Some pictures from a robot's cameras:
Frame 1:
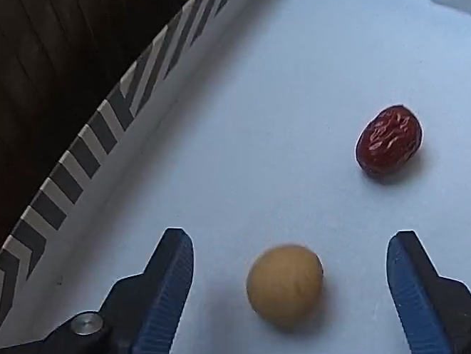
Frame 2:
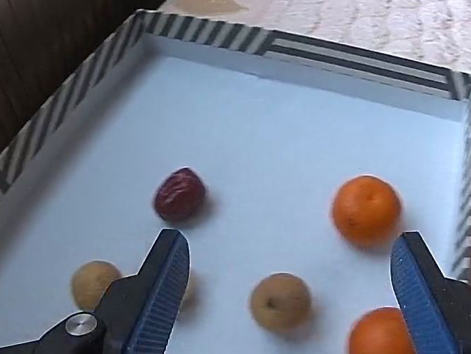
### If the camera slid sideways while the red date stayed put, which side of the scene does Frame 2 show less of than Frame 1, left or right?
Left

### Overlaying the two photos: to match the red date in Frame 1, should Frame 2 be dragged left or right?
Right

